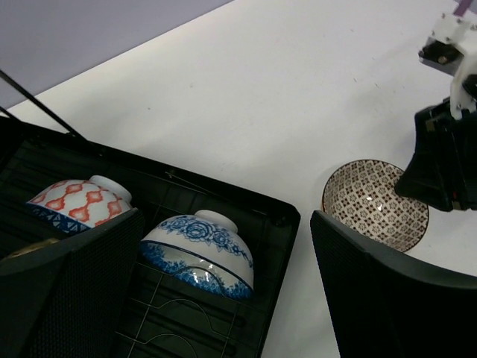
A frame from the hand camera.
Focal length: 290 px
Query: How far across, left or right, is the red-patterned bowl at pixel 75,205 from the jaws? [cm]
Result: left by 13.9
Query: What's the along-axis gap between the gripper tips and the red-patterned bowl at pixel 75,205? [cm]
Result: 6.4
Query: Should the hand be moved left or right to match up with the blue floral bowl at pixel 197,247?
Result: left
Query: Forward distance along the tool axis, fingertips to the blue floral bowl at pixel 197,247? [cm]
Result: 2.5
